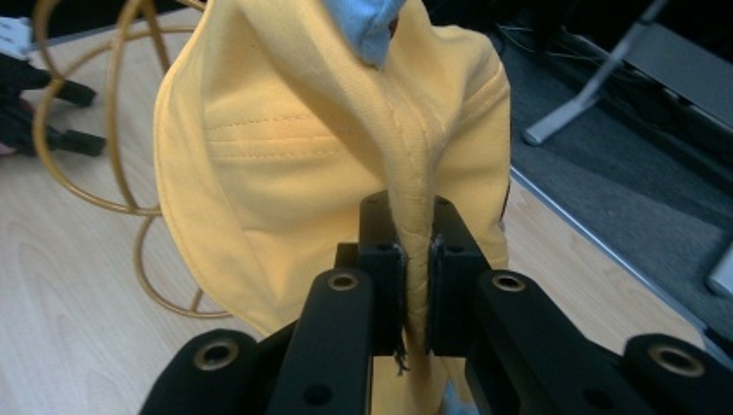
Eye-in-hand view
Find the distance between the yellow hat @ (329, 156) and the camera. In centimetres, please.
Answer: 11.8 cm
